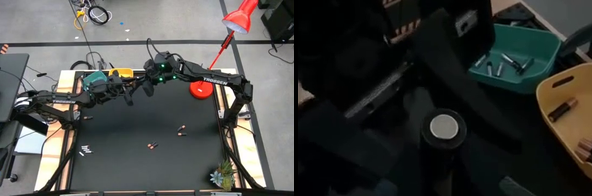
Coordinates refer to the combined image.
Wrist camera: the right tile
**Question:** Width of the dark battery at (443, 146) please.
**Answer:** 0.013 m

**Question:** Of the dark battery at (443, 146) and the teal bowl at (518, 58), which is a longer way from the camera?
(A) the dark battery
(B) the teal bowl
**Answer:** (B) the teal bowl

